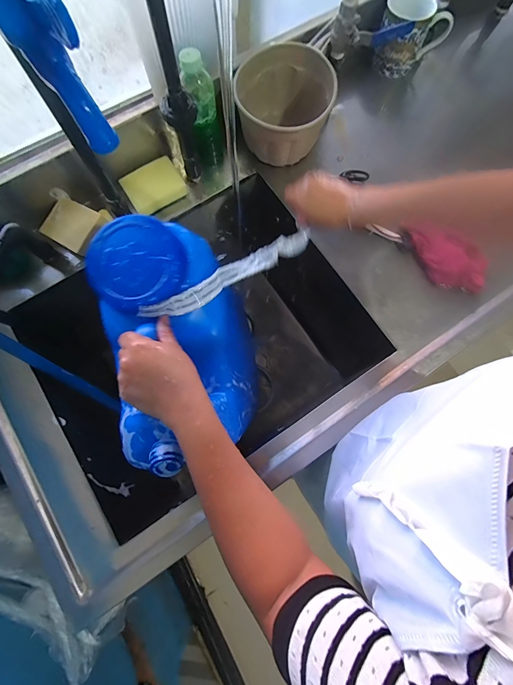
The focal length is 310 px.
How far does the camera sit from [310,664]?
0.726ft

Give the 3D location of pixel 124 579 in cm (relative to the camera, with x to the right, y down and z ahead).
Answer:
(-19.0, 34.0, 44.2)

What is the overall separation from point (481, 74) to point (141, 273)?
3.199 feet

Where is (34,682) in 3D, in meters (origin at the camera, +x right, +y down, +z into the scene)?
(-0.400, 0.612, 0.556)

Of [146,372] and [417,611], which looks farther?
[146,372]

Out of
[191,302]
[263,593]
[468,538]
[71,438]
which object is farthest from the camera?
[71,438]

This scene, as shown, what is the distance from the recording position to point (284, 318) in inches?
35.25

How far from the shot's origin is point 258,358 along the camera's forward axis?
88.0cm

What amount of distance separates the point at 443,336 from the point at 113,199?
60.1 cm

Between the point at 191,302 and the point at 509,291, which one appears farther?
the point at 509,291

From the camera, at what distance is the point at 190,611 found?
1152mm

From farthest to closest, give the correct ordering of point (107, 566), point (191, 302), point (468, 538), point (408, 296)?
point (408, 296)
point (107, 566)
point (191, 302)
point (468, 538)

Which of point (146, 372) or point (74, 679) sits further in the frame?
point (74, 679)

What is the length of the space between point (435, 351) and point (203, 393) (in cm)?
39.6

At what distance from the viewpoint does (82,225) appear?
1.714 feet

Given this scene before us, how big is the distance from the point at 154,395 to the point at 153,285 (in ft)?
0.443

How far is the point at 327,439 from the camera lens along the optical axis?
48.0 centimetres

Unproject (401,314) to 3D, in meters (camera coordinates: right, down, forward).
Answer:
(0.254, -0.049, 0.538)

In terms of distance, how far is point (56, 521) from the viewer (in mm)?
457

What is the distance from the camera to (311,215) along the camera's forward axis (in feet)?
1.465

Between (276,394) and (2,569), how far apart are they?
0.636 m

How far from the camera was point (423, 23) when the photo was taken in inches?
22.26

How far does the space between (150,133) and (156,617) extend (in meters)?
1.276
